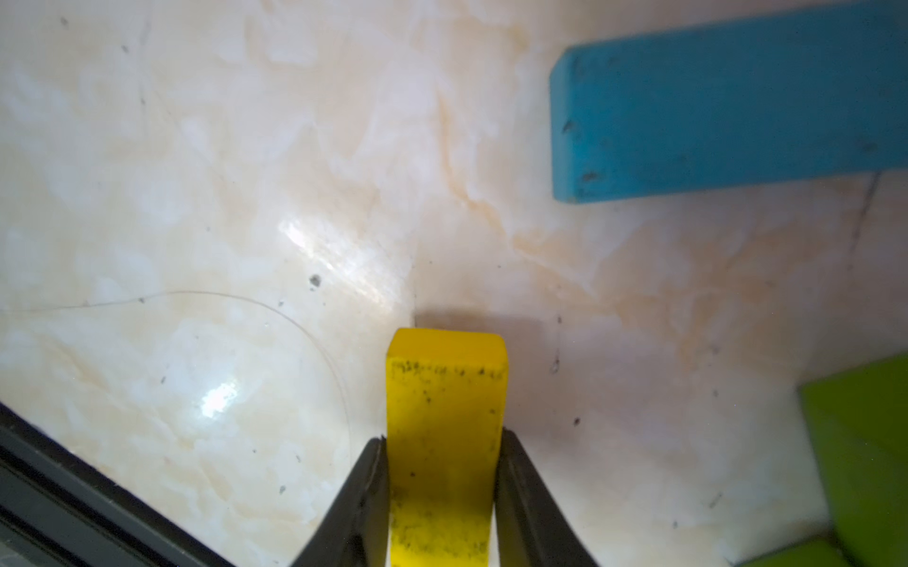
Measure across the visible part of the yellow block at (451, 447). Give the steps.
Physical span ≈ 2.9 cm
Edges: (387, 447), (499, 447)
Span in the image = 499 - 387 = 112 px
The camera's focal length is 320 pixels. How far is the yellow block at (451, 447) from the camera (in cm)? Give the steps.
Depth = focal length · physical span / span in the image = 320 · 2.9 / 112 = 8.3 cm
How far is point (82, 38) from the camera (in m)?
0.086
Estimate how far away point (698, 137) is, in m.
0.065
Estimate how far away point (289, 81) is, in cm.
8.3
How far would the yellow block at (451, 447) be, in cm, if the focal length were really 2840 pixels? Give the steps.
Depth = focal length · physical span / span in the image = 2840 · 2.9 / 112 = 73.5 cm
